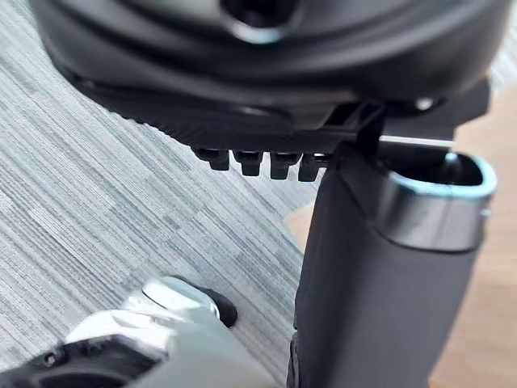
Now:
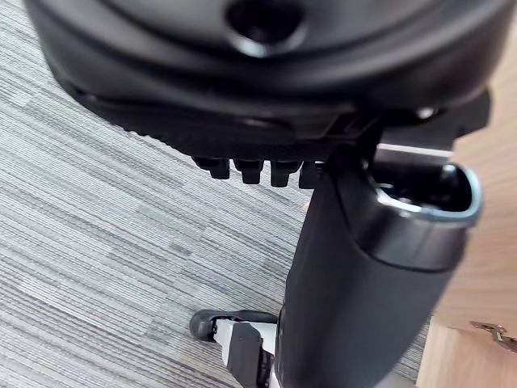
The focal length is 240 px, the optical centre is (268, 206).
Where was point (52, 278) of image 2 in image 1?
[58, 213]
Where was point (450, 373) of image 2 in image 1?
out of view
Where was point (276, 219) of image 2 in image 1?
[259, 221]
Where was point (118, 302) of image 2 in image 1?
[107, 250]
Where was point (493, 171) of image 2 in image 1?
hidden
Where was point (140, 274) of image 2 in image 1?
[132, 232]
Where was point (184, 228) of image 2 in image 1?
[180, 206]
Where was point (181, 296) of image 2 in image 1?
[160, 261]
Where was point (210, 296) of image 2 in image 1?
[185, 269]
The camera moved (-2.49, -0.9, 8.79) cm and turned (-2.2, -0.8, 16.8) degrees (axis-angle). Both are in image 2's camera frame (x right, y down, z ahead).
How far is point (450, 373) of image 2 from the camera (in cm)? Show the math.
Same point in image 1: out of view, so can't triangulate
Depth by eye ≈ 53.1 cm
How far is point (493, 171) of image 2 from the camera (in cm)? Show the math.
Same point in image 1: hidden, so can't triangulate
Depth by eye ≈ 22.3 cm
